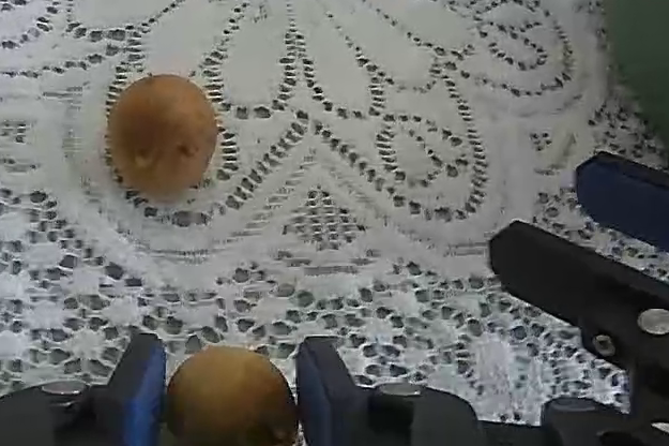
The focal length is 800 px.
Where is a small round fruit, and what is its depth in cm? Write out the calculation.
Pixel: (161, 131)
Edge pixels: (162, 75), (162, 199)
Size in the image = 199 − 75 = 124 px
True size ≈ 3.0 cm
Distance = focal length × true size ÷ size in the image = 800 × 3.0 ÷ 124 = 19.4 cm
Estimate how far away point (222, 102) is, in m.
0.221
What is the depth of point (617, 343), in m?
0.134
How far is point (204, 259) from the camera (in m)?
0.192
